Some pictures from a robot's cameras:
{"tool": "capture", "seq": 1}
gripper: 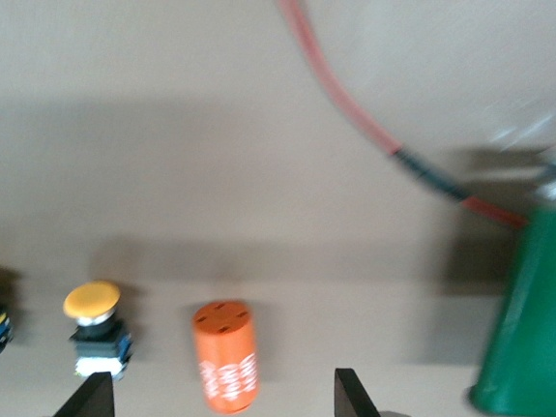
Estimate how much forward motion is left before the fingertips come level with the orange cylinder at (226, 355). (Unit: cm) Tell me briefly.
10.8 centimetres forward.
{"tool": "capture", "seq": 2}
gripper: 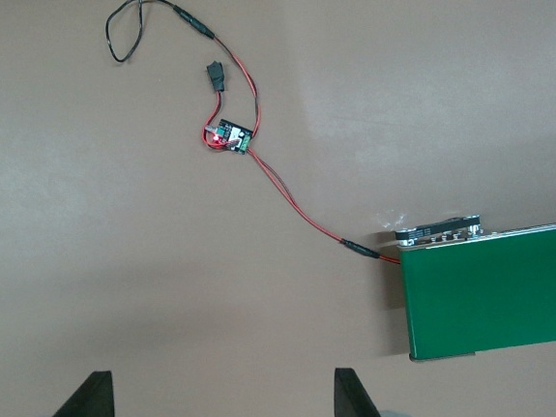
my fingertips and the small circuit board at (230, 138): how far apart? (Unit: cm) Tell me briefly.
It measures 41.3 centimetres.
